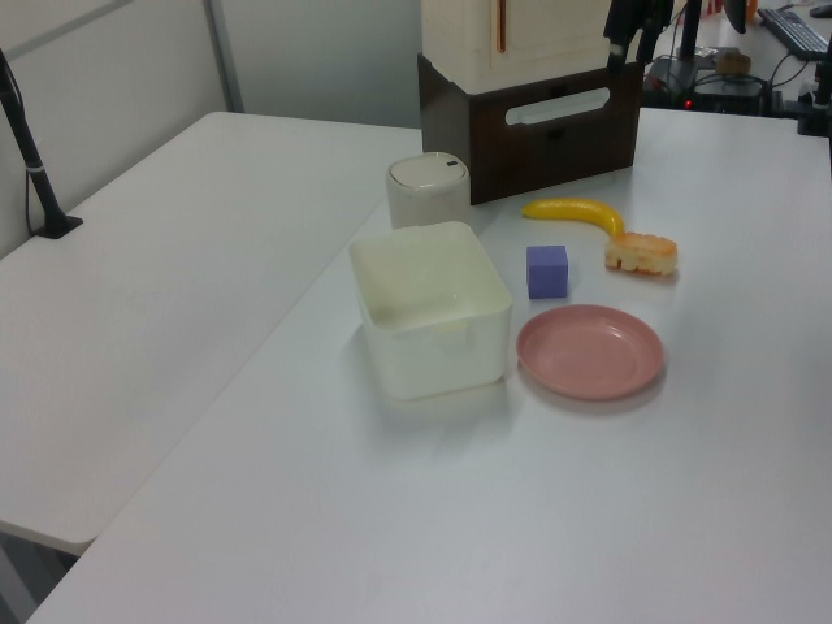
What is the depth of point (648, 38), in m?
1.076
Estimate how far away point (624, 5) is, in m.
0.965
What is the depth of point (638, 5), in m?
0.988
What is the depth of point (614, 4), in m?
0.972
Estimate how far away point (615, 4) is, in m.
0.971
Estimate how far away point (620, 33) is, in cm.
97.7
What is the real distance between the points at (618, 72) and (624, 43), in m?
0.038
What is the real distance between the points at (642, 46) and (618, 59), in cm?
10.1
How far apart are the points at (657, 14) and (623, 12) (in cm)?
9.4
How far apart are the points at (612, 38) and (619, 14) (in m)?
0.028
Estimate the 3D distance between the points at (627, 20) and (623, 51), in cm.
4.6
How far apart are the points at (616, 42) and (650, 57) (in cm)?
11.9
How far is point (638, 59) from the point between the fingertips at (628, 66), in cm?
4.5
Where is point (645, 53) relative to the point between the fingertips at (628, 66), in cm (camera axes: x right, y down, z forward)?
3.0, -2.5, 2.4
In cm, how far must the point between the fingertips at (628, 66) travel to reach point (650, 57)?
4.6
